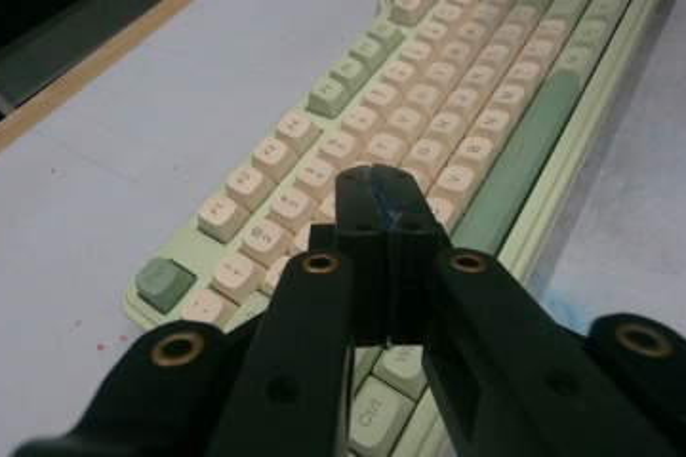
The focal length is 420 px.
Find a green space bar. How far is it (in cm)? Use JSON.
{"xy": [481, 231], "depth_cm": 15.9}
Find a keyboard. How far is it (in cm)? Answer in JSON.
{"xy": [462, 98], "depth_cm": 20.0}
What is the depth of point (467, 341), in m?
0.063
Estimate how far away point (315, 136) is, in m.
0.206
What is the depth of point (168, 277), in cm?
16.8
